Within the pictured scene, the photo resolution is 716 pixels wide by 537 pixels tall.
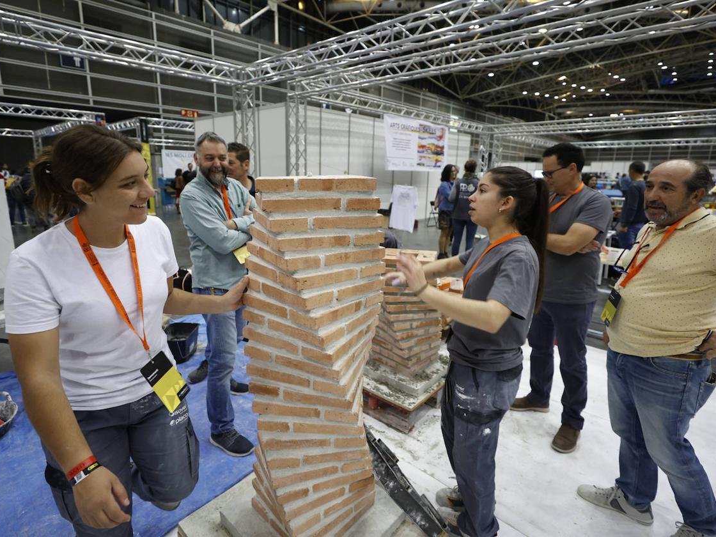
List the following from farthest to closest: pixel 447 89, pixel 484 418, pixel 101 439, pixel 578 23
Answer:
pixel 447 89, pixel 578 23, pixel 484 418, pixel 101 439

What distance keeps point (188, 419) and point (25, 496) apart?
1.50 metres

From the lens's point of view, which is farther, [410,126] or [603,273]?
[410,126]

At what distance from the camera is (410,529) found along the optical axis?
1.86 metres

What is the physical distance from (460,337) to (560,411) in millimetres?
2106

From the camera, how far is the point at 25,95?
1173 centimetres

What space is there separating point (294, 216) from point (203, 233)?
4.25 ft

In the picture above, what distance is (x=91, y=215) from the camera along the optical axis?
1323 mm

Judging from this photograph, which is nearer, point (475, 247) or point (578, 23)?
point (475, 247)

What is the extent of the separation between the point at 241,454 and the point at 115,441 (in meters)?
1.36

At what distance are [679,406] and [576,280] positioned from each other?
3.24ft

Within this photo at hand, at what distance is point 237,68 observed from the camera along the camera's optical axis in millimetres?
8390

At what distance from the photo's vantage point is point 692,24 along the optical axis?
593 cm

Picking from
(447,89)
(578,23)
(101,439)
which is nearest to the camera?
(101,439)

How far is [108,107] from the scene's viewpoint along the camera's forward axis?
13068 millimetres

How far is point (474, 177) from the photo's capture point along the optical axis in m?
7.09

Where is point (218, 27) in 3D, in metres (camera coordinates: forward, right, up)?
(14.26, -5.28, 9.10)

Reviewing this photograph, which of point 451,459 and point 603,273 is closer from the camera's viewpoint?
point 451,459

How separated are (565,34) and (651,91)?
8.90 metres

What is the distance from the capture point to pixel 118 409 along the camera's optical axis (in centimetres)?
144

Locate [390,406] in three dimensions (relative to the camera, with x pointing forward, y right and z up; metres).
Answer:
(3.10, 0.27, -1.13)

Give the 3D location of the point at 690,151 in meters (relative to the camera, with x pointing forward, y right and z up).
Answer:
(27.69, 24.03, 8.45)

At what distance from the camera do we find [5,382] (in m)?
3.45
